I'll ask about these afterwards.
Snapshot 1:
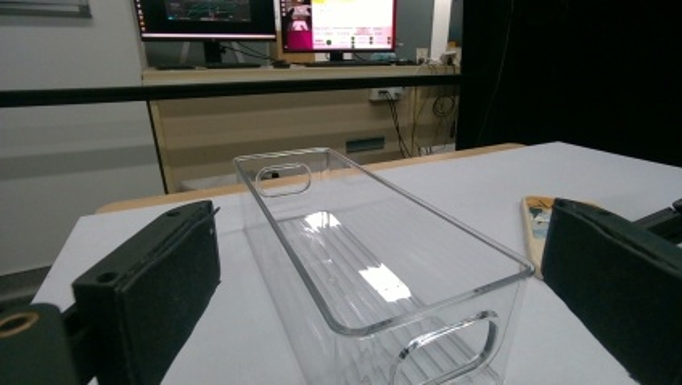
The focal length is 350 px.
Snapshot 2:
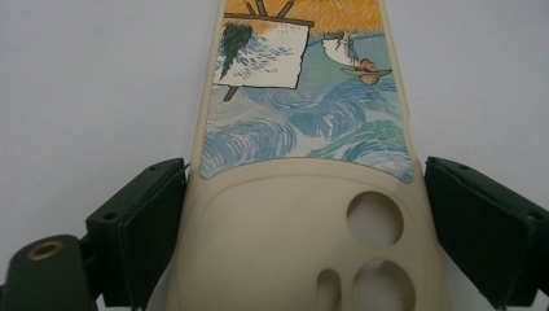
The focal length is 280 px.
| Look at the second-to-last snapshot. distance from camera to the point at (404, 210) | 242 mm. |
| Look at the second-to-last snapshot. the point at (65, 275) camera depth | 281 mm. |
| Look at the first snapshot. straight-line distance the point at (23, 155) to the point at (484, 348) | 1516 mm. |
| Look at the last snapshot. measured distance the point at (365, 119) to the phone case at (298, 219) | 39 mm. |
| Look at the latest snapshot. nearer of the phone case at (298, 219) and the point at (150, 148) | The phone case at (298, 219). |
